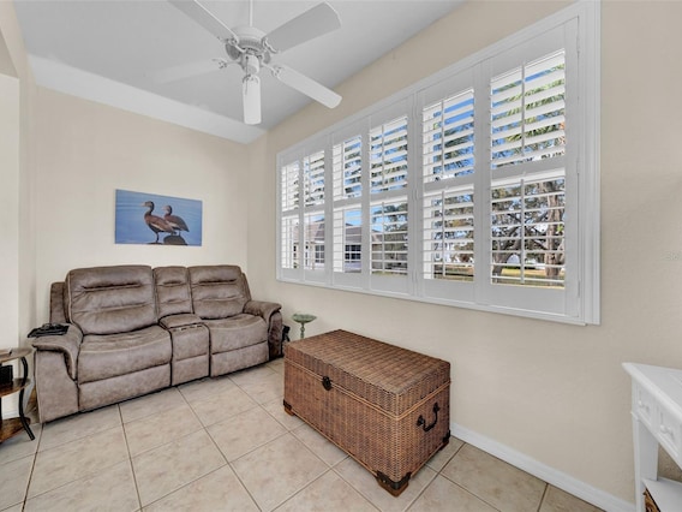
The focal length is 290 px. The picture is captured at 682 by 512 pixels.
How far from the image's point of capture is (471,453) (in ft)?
6.02

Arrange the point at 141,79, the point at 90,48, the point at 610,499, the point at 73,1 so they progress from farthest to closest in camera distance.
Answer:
the point at 141,79 → the point at 90,48 → the point at 73,1 → the point at 610,499

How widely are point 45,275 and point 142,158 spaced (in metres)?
1.58

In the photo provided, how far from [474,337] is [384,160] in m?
1.45

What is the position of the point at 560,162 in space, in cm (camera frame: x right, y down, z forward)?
(113, -48, 156)

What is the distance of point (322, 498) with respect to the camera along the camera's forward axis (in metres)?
1.47

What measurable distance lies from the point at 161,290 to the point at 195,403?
1.39 meters

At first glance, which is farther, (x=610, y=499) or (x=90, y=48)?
(x=90, y=48)

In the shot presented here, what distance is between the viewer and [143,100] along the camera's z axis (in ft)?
9.81

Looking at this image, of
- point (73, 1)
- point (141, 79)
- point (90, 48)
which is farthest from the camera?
point (141, 79)

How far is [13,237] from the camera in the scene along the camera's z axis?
1.92 metres

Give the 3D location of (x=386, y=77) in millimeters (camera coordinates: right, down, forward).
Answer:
(359, -1459, 2388)

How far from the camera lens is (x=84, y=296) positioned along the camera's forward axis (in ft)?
8.55

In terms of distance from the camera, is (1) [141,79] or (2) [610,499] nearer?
(2) [610,499]

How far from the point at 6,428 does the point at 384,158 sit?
3.19 metres

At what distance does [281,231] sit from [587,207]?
9.20 feet

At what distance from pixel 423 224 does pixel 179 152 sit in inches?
126

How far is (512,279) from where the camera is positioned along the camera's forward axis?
171cm

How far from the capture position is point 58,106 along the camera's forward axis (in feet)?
9.00

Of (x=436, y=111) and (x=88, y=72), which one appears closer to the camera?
(x=436, y=111)

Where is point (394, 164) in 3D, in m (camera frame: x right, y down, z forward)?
(0.41, -0.71, 2.27)

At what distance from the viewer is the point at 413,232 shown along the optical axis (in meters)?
2.15

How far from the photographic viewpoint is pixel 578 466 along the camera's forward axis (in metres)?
1.55
